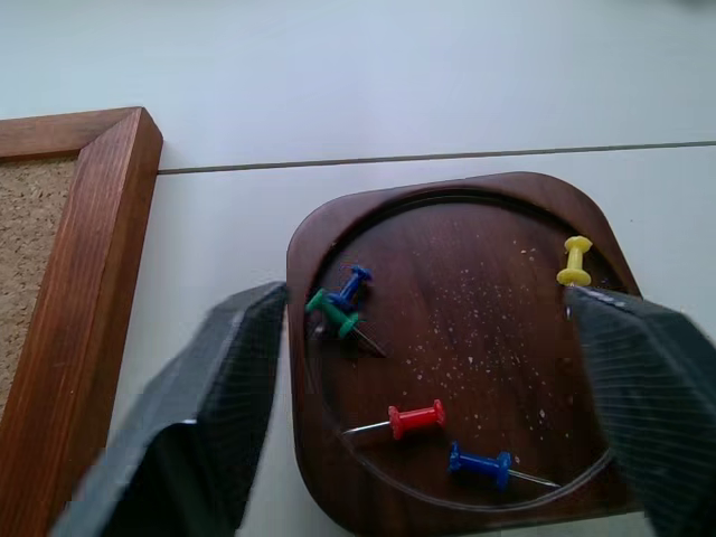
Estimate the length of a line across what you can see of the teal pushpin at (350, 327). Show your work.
Real size: about 2.9 cm
Edges: (313, 297), (385, 355)
Apparent size = sqrt((385 - 313)^2 + (355 - 297)^2) = 92 px
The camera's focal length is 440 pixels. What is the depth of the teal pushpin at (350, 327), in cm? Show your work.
Depth = focal length * real size / apparent size = 440 * 2.9 / 92 = 13.9 cm
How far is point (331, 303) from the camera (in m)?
0.139
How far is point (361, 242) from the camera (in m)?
0.153
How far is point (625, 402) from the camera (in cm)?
7.6
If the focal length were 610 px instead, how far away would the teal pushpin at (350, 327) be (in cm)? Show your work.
Depth = focal length * real size / apparent size = 610 * 2.9 / 92 = 19.2 cm
